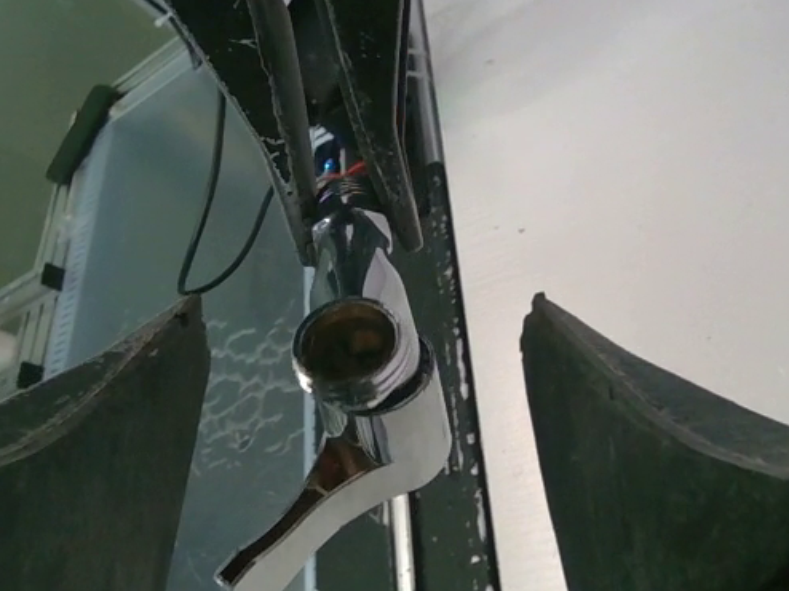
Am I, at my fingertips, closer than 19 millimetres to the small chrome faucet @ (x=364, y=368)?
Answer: no
